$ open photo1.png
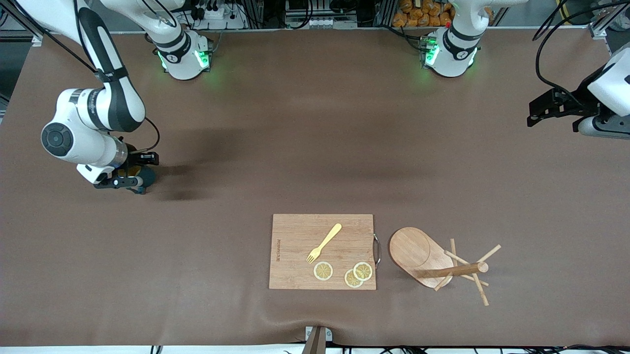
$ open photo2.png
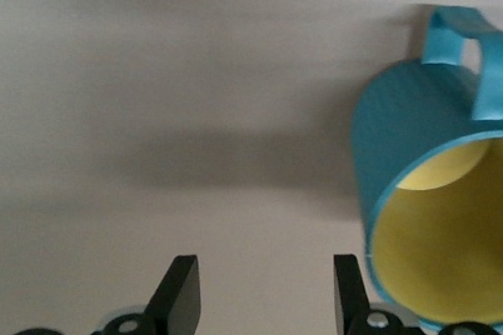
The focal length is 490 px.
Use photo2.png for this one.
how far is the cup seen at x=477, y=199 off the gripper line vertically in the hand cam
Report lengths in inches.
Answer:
0.3 inches up
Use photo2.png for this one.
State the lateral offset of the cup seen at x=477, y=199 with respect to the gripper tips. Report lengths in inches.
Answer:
3.7 inches to the right
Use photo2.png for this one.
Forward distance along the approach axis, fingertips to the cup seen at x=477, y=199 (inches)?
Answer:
around 2.4 inches
